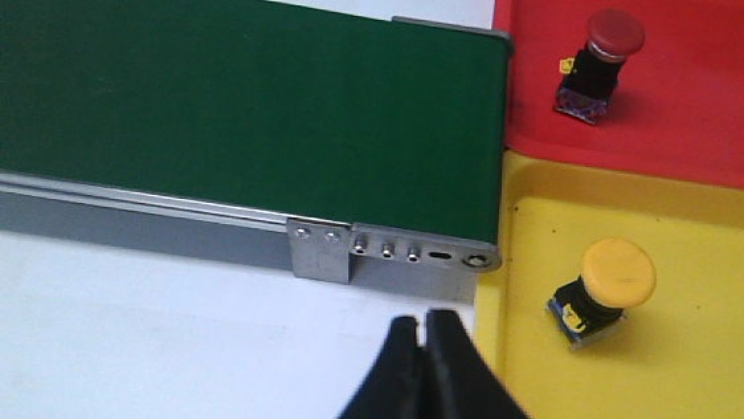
<question>Gripper shoves the yellow button seen at <618, 273> sideways, camera view: which way does it go, right or left?</question>
<answer>Right.</answer>
<question>Should someone who says the yellow button seen at <618, 273> appears left of the gripper in the wrist camera view be corrected?</question>
<answer>Yes.</answer>
<question>When laying out callouts, which side of the red button seen at <616, 32>, right or left, is nearer the gripper?</question>
<answer>Left.</answer>
<question>Should the camera pan right to bring the bright yellow tray seen at <707, 410> to the centre of the shot?</question>
<answer>Yes.</answer>
